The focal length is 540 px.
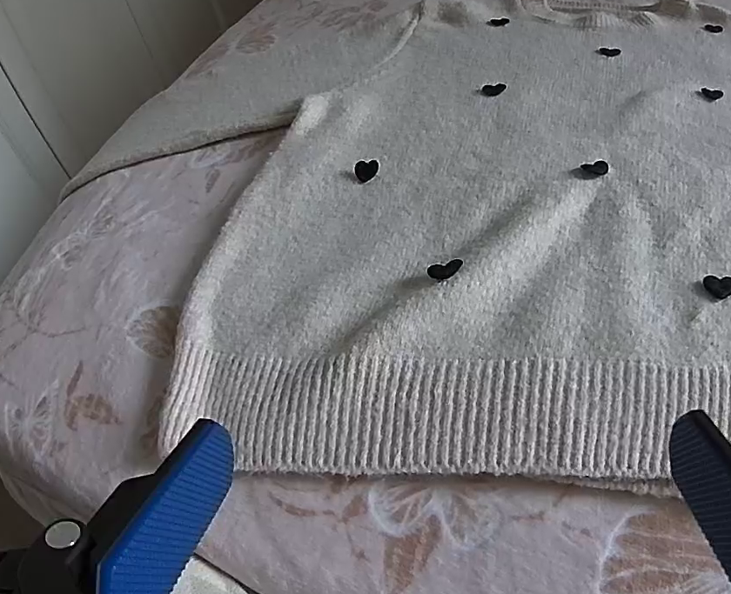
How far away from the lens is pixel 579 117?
0.36 metres

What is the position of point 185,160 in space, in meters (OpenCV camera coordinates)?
(-0.173, -0.125, 0.478)

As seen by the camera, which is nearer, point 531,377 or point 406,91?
point 531,377

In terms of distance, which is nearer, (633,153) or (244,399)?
(244,399)

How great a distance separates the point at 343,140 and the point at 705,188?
0.27 meters

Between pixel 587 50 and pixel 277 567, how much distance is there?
474mm

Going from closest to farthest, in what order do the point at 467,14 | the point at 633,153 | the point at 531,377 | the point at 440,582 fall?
1. the point at 440,582
2. the point at 531,377
3. the point at 633,153
4. the point at 467,14

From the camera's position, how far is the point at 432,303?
281mm

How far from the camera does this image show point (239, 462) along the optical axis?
0.27 m

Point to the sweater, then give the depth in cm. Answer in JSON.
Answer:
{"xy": [563, 254], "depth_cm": 28.5}

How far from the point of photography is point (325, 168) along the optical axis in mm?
393

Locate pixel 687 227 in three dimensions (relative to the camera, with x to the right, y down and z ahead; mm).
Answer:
(187, -39, 271)

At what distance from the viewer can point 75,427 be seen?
1.029 ft

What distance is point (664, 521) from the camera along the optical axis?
0.20m

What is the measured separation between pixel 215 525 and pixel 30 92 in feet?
3.53

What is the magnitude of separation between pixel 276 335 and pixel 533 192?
18.0 centimetres

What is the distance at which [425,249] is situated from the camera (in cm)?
31.6

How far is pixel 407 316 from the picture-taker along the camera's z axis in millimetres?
279
